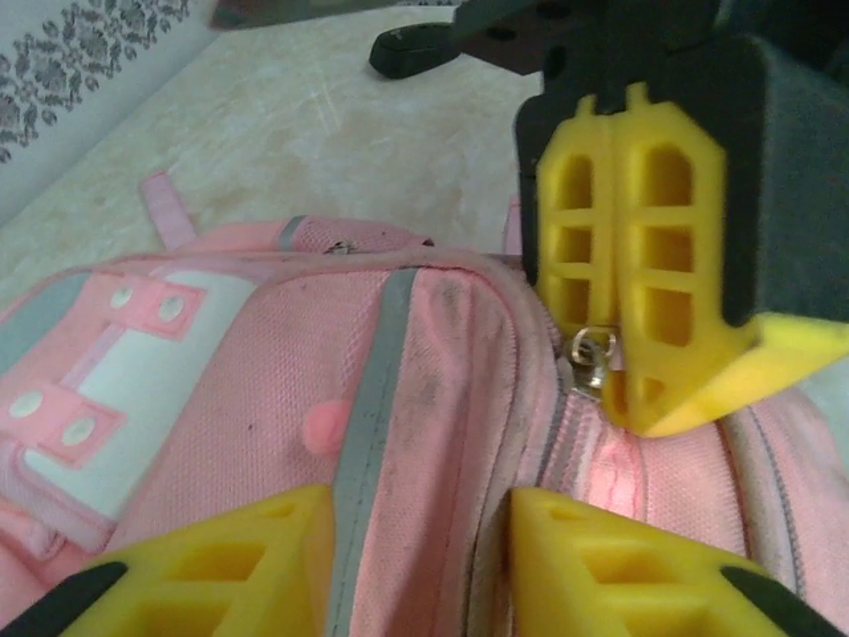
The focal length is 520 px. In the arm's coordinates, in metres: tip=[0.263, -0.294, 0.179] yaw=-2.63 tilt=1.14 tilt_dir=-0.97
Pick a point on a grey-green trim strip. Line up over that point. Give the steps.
Grey-green trim strip: at (361, 461)
Spot straight below the gripper: (427, 527)
Offset right in the picture ≈ -0.014 m
Offset up in the picture ≈ 0.014 m
Picture right, in the arm's axes = (cos(yaw), sin(yaw)) = (cos(-2.63), sin(-2.63)) = (-0.872, -0.490)
Picture up, in the arm's axes = (-sin(yaw), cos(yaw)) = (0.490, -0.872)
Move = offset right × picture right + offset up × picture up = -0.014 × (-0.872, -0.490) + 0.014 × (0.490, -0.872) = (0.019, -0.005) m
Target = tip + move = (0.263, -0.294) + (0.019, -0.005) = (0.282, -0.299) m
Distance to move = √(0.019² + (-0.005)²) = 0.01965 m
Lined up already (within 0.02 m)? 0.01965 < 0.02, so yes
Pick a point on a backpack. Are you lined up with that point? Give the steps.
Backpack: at (378, 325)
Spot straight below the gripper: (427, 527)
Offset right in the picture ≈ -0.010 m
Offset up in the picture ≈ 0.045 m
Picture right, in the arm's axes = (cos(yaw), sin(yaw)) = (cos(-2.63), sin(-2.63)) = (-0.872, -0.490)
Picture up, in the arm's axes = (-sin(yaw), cos(yaw)) = (0.490, -0.872)
Move = offset right × picture right + offset up × picture up = -0.010 × (-0.872, -0.490) + 0.045 × (0.490, -0.872) = (0.031, -0.034) m
Target = tip + move = (0.263, -0.294) + (0.031, -0.034) = (0.294, -0.328) m
Distance to move = √(0.031² + (-0.034)²) = 0.046 m
Lined up (within 0.02 m)? 0.046 ≥ 0.02, so no
